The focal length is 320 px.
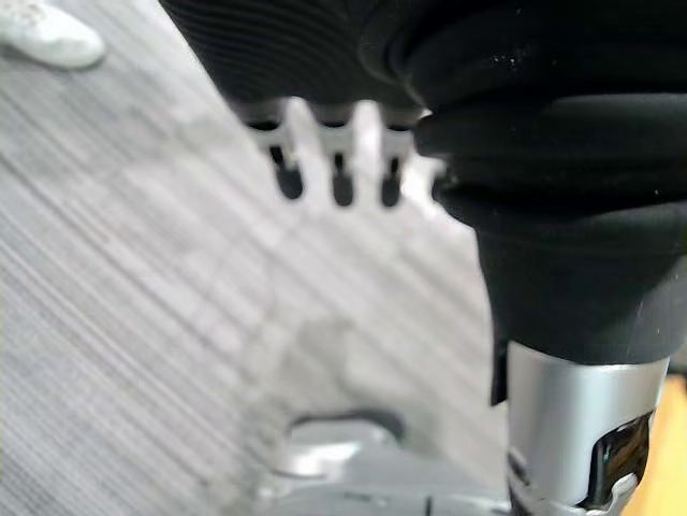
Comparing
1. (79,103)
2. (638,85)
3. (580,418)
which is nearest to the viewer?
(638,85)

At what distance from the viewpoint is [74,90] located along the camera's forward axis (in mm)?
560

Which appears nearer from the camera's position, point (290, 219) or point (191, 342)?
point (191, 342)

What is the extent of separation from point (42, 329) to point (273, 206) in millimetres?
372

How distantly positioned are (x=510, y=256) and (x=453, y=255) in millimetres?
637

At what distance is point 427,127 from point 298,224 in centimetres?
54.5

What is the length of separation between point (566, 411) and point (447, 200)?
0.165ft

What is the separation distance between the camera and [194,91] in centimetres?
62.5

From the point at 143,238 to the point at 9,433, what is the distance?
297 mm

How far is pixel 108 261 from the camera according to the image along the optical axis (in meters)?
0.492

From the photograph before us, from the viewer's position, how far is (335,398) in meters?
0.519

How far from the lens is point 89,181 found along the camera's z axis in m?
0.519

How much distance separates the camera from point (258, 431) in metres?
0.476

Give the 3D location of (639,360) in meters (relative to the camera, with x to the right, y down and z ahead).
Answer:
(0.052, 0.017, 0.059)

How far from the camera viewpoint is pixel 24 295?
449mm

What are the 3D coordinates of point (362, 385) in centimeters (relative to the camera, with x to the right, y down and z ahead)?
(1.5, 19.3, 53.8)

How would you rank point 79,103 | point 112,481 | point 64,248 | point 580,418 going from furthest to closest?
1. point 79,103
2. point 64,248
3. point 112,481
4. point 580,418

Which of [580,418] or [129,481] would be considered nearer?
[580,418]

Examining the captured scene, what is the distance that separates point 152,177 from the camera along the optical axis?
0.549 metres

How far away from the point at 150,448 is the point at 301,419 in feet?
0.659

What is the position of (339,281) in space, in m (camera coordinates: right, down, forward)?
(-0.024, 0.023, 0.585)

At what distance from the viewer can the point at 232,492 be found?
1.460 ft

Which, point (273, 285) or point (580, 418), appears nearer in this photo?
point (580, 418)
